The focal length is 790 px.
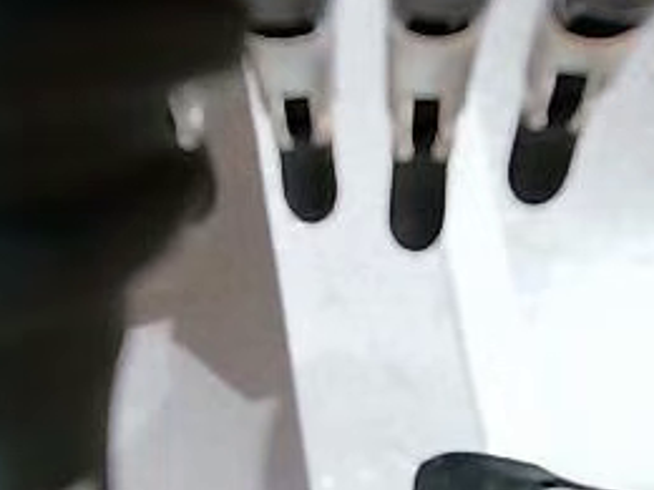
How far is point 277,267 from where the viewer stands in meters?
0.751

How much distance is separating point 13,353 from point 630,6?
3.83 inches

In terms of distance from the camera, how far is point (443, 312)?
68.4 centimetres

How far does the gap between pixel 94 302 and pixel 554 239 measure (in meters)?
0.655

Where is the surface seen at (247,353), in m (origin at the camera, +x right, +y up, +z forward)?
(-0.075, -0.101, 0.737)

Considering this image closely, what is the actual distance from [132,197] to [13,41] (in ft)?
0.046

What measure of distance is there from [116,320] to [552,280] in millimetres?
639

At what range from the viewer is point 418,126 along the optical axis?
0.604 feet

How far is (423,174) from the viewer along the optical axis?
0.197 metres

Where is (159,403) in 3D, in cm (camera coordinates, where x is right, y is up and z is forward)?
(-16.4, -15.3, 75.8)

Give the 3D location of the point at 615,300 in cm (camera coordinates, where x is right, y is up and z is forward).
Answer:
(23.2, -4.6, 65.2)

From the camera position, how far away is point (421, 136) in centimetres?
18.8

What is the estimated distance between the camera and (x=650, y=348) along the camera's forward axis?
2.074ft

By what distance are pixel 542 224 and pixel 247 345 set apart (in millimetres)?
281

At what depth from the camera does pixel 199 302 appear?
0.770 m

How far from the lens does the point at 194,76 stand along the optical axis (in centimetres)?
6.4

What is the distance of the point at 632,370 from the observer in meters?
0.630

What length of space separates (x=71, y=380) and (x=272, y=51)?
96 millimetres
